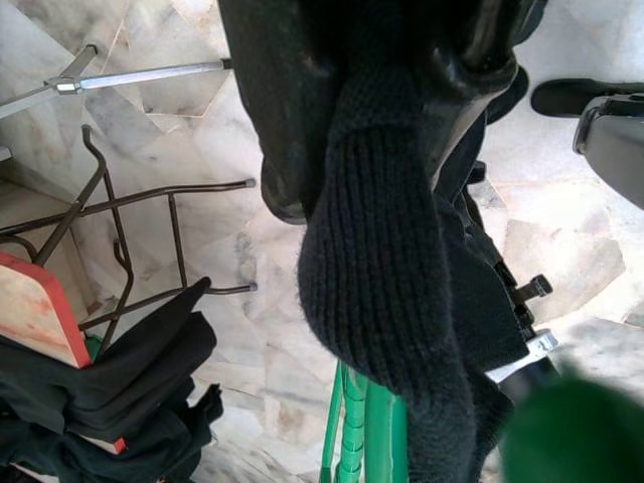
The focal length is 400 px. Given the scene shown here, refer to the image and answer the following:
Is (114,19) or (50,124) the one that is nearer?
(114,19)

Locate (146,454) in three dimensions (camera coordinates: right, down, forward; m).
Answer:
(-0.364, 0.425, 0.822)

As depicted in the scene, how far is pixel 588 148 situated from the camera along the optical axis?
0.404 metres

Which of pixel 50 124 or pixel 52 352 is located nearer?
pixel 52 352

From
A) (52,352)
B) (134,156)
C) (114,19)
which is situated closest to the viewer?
(52,352)

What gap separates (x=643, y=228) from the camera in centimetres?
78.5

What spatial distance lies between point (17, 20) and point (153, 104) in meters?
0.446

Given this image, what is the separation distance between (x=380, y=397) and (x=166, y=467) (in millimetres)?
954

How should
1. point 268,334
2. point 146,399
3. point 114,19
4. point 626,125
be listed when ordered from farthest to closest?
point 268,334, point 114,19, point 146,399, point 626,125

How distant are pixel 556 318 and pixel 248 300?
0.907m

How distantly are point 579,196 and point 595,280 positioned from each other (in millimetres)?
211

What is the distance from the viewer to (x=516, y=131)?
77.8 centimetres

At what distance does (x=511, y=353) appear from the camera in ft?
0.715

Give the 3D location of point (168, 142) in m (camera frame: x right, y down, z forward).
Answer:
(-0.421, -0.294, 1.092)

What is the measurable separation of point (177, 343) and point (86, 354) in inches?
7.00

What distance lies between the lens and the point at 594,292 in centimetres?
89.7

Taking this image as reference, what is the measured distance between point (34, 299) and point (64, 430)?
1.139 feet

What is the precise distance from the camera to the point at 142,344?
71.1 cm

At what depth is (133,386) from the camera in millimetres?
737

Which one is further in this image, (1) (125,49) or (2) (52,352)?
(1) (125,49)

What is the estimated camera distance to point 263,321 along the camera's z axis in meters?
1.382

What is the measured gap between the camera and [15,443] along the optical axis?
800 millimetres

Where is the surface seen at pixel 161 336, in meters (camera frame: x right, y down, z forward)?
(-0.300, 0.163, 0.746)
